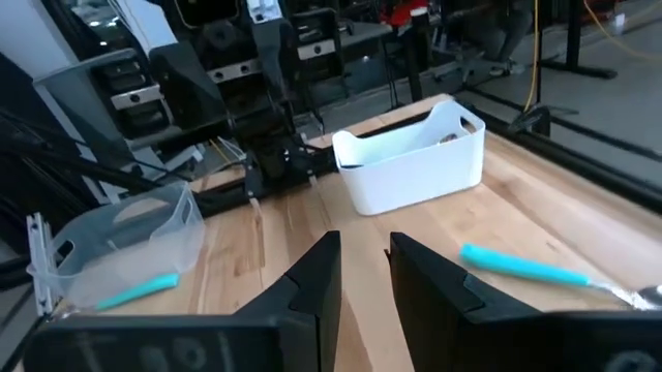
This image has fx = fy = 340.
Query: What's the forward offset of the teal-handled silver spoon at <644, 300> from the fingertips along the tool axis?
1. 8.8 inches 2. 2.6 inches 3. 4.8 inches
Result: 3
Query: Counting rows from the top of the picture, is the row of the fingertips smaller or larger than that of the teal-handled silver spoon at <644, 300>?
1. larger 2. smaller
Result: 2
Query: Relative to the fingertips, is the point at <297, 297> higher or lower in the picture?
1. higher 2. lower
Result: 2
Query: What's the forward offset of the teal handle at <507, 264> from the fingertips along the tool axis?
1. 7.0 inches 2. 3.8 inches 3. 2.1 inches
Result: 1
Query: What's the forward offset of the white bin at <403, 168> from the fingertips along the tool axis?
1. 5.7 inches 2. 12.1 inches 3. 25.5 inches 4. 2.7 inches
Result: 2
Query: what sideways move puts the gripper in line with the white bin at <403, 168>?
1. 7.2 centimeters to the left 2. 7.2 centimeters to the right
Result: 2
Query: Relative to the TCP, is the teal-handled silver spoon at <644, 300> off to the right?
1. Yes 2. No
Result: 1
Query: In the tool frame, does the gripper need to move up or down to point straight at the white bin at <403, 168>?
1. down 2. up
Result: 1
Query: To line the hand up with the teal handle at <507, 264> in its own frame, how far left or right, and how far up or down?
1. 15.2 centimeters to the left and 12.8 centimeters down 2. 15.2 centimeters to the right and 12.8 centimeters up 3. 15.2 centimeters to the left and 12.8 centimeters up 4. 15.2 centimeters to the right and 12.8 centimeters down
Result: 4
